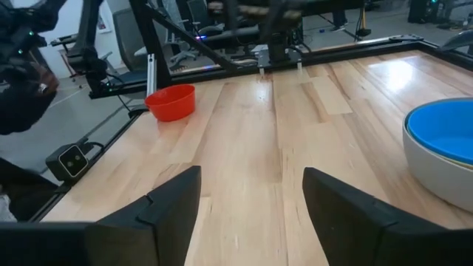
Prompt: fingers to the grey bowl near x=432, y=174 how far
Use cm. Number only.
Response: 22

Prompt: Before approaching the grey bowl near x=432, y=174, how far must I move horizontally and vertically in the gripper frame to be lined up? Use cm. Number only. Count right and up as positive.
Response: 18, -6

